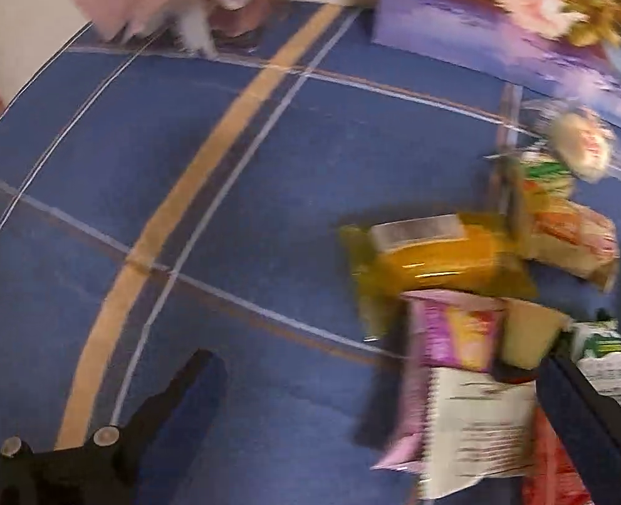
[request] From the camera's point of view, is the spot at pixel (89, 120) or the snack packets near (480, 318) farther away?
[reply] The spot at pixel (89, 120).
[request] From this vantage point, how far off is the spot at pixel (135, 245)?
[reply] About 10.9 inches.
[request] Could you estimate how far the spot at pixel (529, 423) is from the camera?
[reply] About 6.4 inches.
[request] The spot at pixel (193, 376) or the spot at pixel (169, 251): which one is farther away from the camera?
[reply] The spot at pixel (169, 251).
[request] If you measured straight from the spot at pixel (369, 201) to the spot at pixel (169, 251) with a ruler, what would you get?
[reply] About 5.9 inches.
